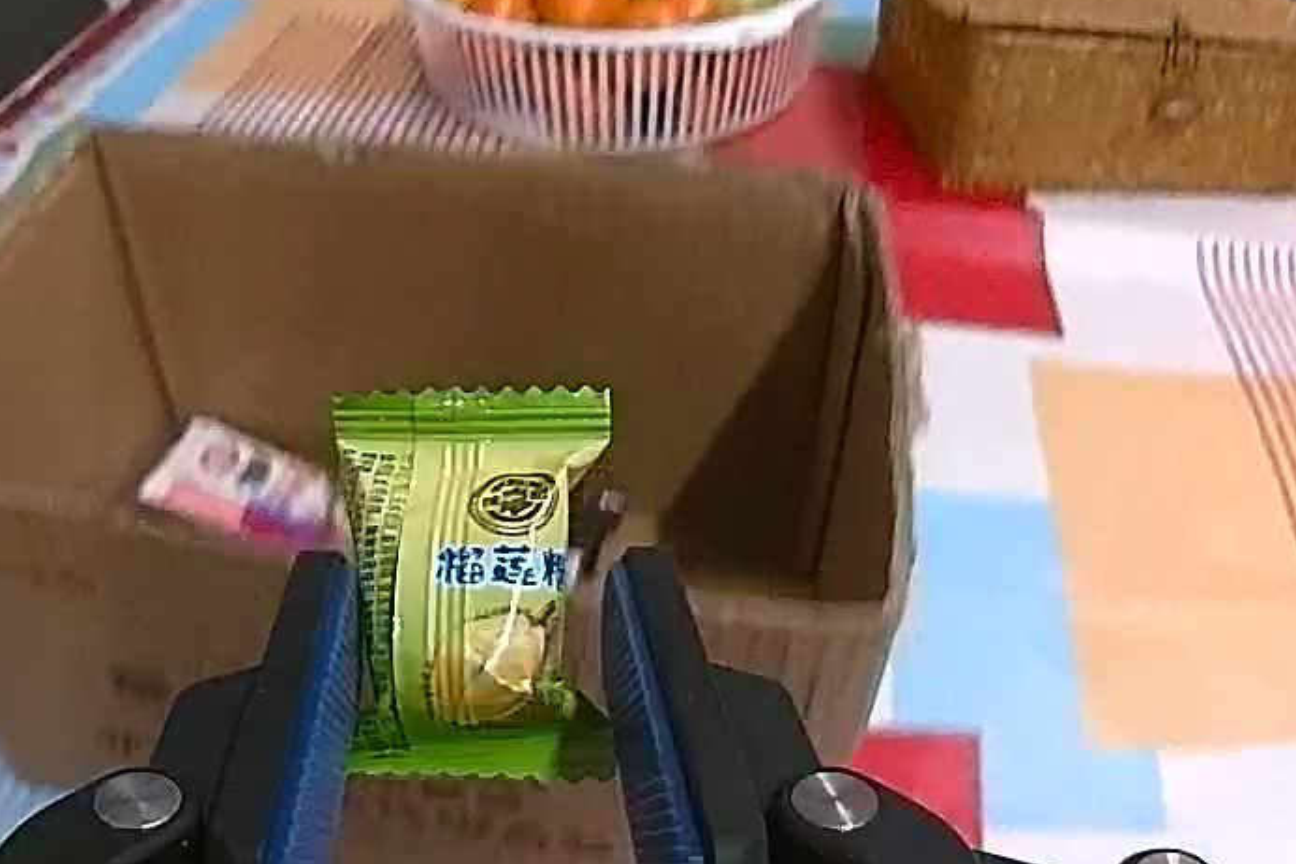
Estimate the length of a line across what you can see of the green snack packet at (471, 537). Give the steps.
True size ≈ 4.2 cm
Edges: (471, 391), (471, 773)
Size in the image = 773 − 391 = 382 px
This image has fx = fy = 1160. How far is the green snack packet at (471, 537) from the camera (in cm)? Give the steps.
Distance from the camera = focal length × true size ÷ size in the image = 1160 × 4.2 ÷ 382 = 12.8 cm
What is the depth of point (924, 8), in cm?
56.6
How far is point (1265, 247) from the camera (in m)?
0.50
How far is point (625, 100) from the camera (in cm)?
58.2
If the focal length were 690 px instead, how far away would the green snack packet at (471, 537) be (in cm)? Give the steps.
Distance from the camera = focal length × true size ÷ size in the image = 690 × 4.2 ÷ 382 = 7.6 cm
